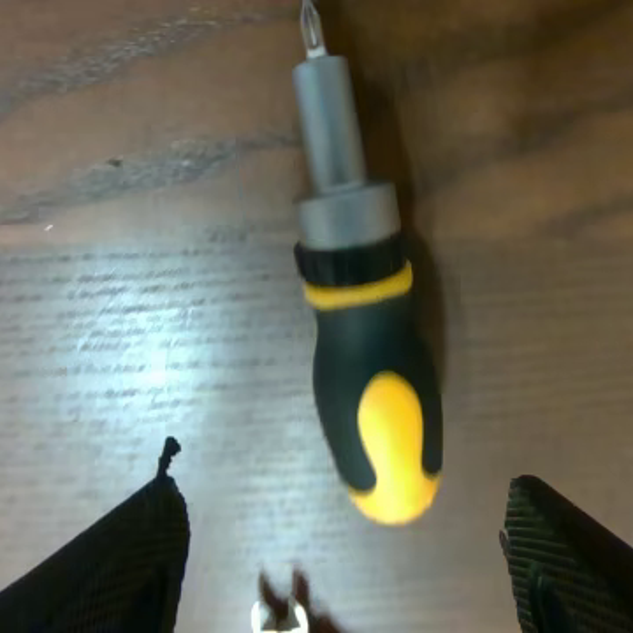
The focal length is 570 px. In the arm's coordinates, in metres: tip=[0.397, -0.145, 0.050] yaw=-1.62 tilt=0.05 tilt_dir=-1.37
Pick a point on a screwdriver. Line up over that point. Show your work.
Screwdriver: pixel (377, 396)
Where the gripper would land: (336, 407)
Gap right in the image ≈ 0.009 m
Gap up in the image ≈ 0.003 m
Image right, in the arm's axes = (cos(yaw), sin(yaw)) = (cos(-1.62), sin(-1.62)) = (-0.049, -0.999)
Image up, in the arm's axes = (-sin(yaw), cos(yaw)) = (0.999, -0.049)
Move = gap right · image right + gap up · image up = 0.009 · (-0.049, -0.999) + 0.003 · (0.999, -0.049) = (0.003, -0.009) m
Target = tip + move = (0.397, -0.145) + (0.003, -0.009) = (0.400, -0.154) m
Length of the move = √(0.003² + (-0.009)²) = 0.009 m
Lined up to begin with (within 0.02 m)? 0.009 < 0.02, so yes
